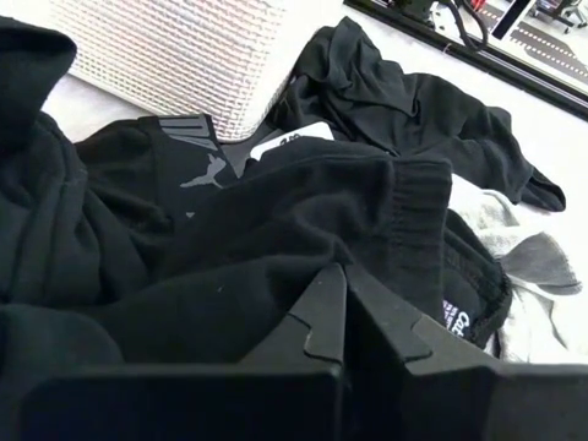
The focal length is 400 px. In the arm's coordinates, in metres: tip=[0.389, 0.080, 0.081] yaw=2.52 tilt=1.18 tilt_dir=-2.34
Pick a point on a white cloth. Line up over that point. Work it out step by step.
White cloth: pixel (553, 331)
Spot straight below the gripper: (260, 397)
Error right in the picture: about 0.113 m
Error up in the picture: about 0.023 m
Picture right, in the arm's axes = (cos(yaw), sin(yaw)) = (cos(2.52), sin(2.52)) = (-0.813, 0.582)
Picture up, in the arm's axes = (-sin(yaw), cos(yaw)) = (-0.582, -0.813)
Move = error right * picture right + error up * picture up = 0.113 * (-0.813, 0.582) + 0.023 * (-0.582, -0.813) = (-0.105, 0.047) m
New position = tip + move = (0.389, 0.080) + (-0.105, 0.047) = (0.284, 0.127) m
Length of the move = sqrt((-0.105)^2 + 0.047^2) = 0.115 m
Lined up before moving (within 0.02 m)? 0.115 >= 0.02, so no
